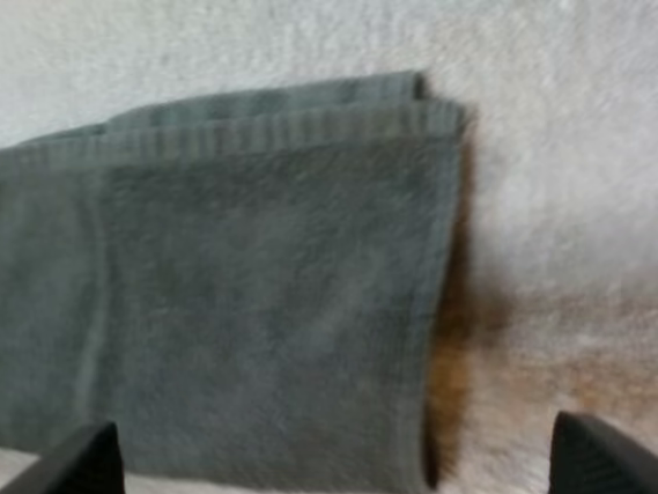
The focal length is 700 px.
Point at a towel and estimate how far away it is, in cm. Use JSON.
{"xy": [209, 272], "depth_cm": 28.3}
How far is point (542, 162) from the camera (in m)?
0.213
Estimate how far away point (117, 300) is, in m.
0.311
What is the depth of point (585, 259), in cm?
20.6
